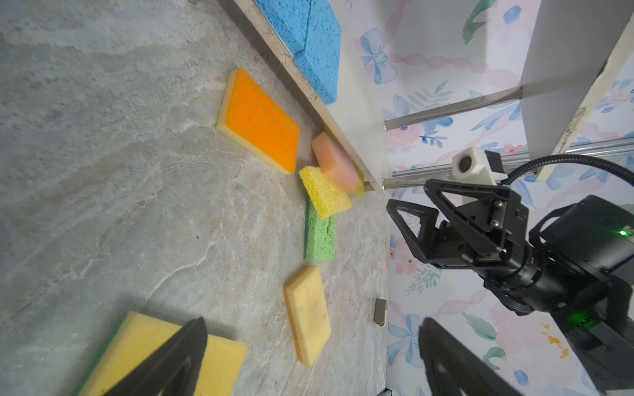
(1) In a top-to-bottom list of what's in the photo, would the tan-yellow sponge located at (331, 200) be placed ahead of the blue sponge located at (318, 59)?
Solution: no
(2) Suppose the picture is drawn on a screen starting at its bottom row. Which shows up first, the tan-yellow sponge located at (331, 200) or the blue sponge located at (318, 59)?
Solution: the tan-yellow sponge
